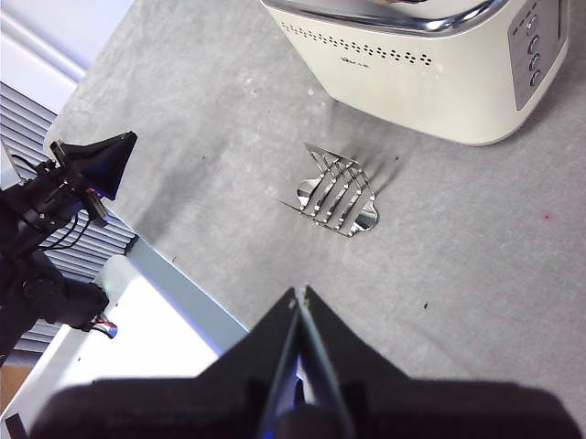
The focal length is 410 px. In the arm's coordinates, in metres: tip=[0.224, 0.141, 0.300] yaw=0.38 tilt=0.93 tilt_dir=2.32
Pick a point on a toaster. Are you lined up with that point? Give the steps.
Toaster: pixel (459, 70)
Where the gripper would land if it went straight down: (446, 395)
Error right in the image ≈ 0.062 m
Error up in the image ≈ 0.214 m
Image right, in the arm's axes = (cos(yaw), sin(yaw)) = (cos(0.38), sin(0.38)) = (0.929, 0.371)
Image up, in the arm's axes = (-sin(yaw), cos(yaw)) = (-0.371, 0.929)
Move = error right × image right + error up × image up = 0.062 × (0.929, 0.371) + 0.214 × (-0.371, 0.929) = (-0.022, 0.222) m
Goal = tip + move = (0.224, 0.141) + (-0.022, 0.222) = (0.202, 0.363) m
Length of the move = √((-0.022)² + 0.222²) = 0.223 m
Lined up (within 0.02 m)? 0.223 ≥ 0.02, so no
